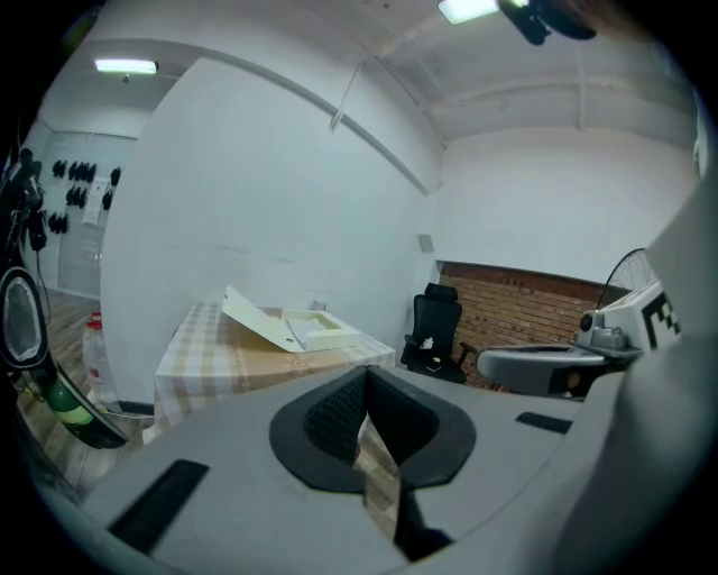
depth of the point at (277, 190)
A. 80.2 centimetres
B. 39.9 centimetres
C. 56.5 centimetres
A
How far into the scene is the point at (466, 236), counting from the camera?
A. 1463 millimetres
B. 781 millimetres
A
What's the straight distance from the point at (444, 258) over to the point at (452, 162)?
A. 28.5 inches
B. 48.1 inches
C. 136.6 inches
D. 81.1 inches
B
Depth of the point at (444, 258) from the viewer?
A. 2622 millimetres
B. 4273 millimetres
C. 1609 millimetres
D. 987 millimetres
C
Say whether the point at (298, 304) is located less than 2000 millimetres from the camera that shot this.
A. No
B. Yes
B
